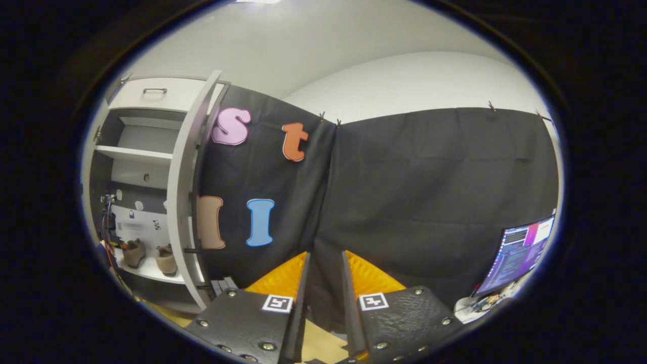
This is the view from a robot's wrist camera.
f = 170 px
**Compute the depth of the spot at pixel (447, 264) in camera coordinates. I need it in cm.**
about 53.4 centimetres

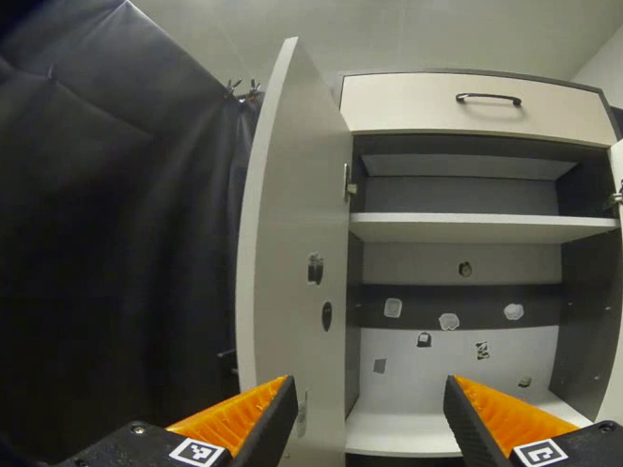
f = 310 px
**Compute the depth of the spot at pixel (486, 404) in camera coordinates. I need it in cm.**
about 9.3 centimetres

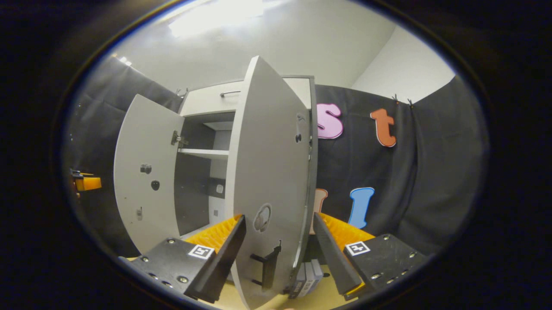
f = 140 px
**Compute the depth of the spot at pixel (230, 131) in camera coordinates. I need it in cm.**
about 73.7 centimetres

